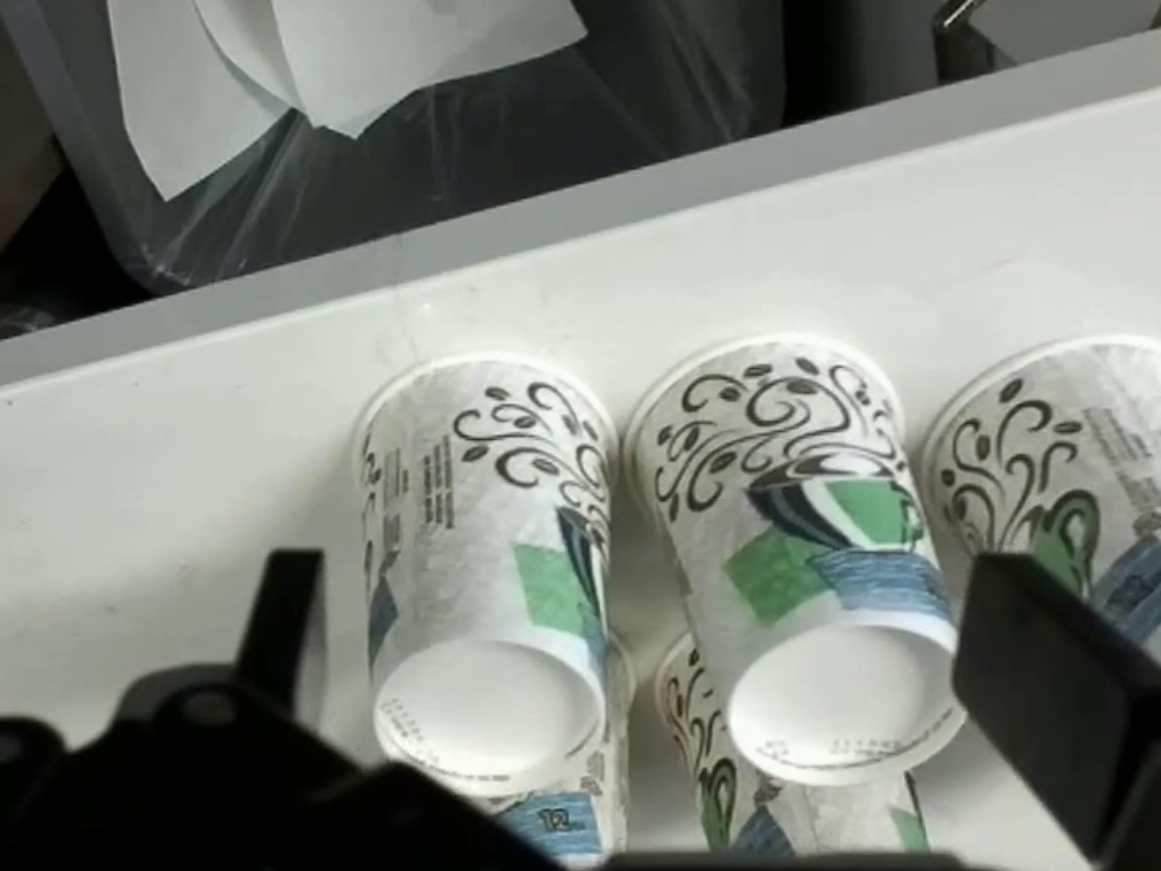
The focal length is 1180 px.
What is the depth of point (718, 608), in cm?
30.5
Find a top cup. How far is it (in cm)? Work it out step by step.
Position in the image: (484, 441)
Edge pixels: (365, 577), (603, 577)
Apparent size = 603 − 365 = 238 px
True size ≈ 6.5 cm
Depth = focal length × true size ÷ apparent size = 1180 × 6.5 ÷ 238 = 32.2 cm
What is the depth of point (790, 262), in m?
0.345
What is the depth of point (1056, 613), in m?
0.138
